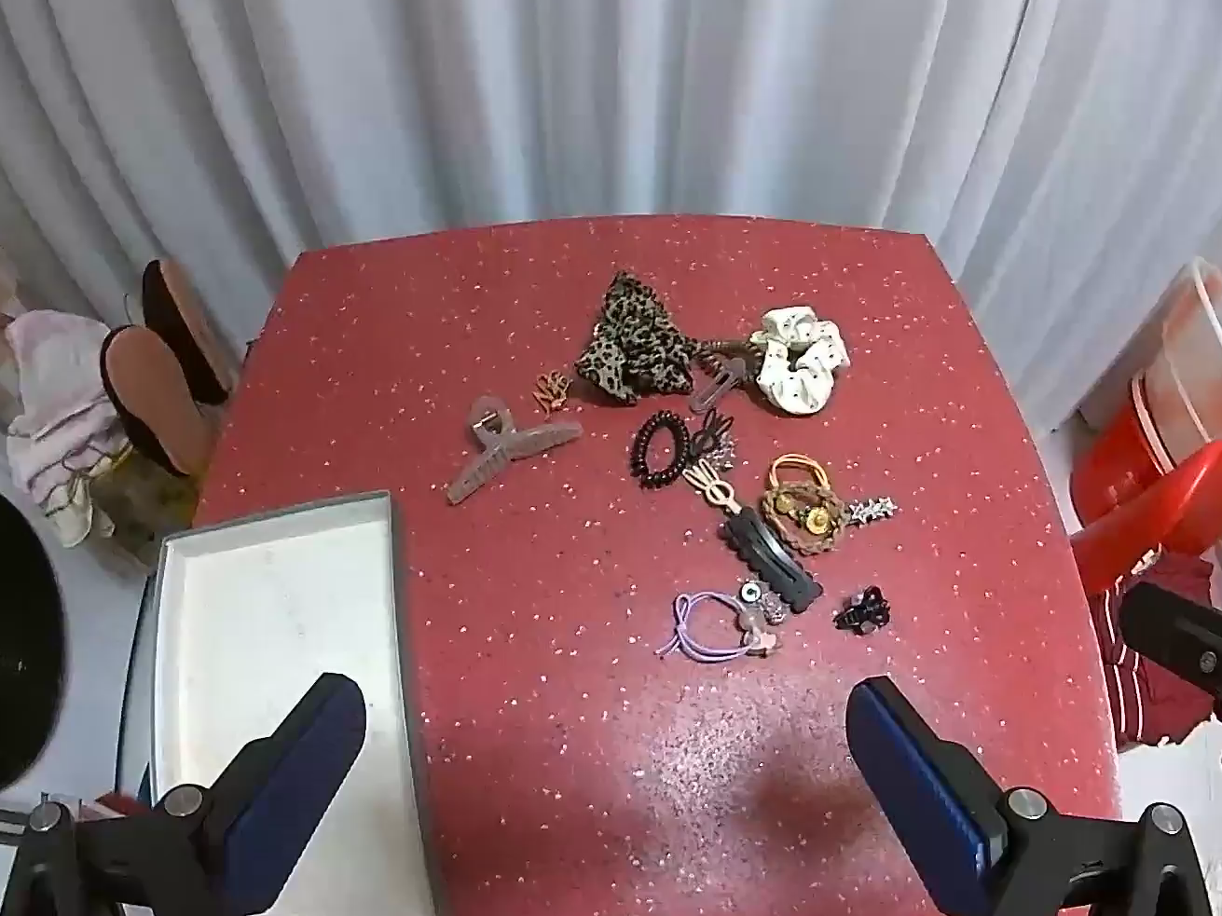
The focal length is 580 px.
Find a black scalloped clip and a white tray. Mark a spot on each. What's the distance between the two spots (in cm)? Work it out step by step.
Black scalloped clip: pixel (744, 529), depth ~ 38.2 cm
White tray: pixel (288, 597), depth ~ 37.3 cm
Gap across the image ~ 32.9 cm
Depth gap = 38.2 - 37.3 = 0.9 cm
Total distance = sqrt(gap across the image**2 + depth gap**2) = sqrt(32.9**2 + 0.9**2) = 32.9 cm
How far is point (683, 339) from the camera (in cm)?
43.8
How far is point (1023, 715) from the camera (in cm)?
32.3
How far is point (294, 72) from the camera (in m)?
0.399
